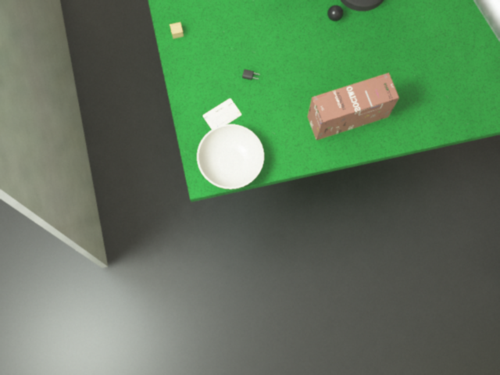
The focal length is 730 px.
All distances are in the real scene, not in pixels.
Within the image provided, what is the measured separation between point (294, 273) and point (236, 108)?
754mm

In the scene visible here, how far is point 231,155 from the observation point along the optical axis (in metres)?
1.870

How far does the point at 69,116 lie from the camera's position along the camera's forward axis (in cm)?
234.5

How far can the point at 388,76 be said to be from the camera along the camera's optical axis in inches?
69.90

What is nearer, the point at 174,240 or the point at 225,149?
the point at 225,149

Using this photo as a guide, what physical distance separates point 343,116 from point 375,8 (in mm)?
392

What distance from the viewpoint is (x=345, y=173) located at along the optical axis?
2528 mm

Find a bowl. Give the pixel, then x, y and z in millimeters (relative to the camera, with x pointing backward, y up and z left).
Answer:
[230, 156], at (-1869, 79, 51)

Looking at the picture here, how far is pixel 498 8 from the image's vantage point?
4.675ft

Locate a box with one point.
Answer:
(352, 106)

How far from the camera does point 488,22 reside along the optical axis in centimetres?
146.1

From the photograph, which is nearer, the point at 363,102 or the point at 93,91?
the point at 363,102

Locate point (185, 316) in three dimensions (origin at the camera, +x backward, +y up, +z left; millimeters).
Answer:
(-2410, -425, 212)

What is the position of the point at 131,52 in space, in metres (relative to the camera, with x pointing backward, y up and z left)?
(-2.634, 0.485, 0.426)

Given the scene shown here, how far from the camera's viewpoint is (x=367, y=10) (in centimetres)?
196.5

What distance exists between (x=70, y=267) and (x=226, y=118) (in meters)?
0.891

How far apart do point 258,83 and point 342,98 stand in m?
0.262

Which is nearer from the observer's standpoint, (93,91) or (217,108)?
(217,108)

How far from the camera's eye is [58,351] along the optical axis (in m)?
2.383
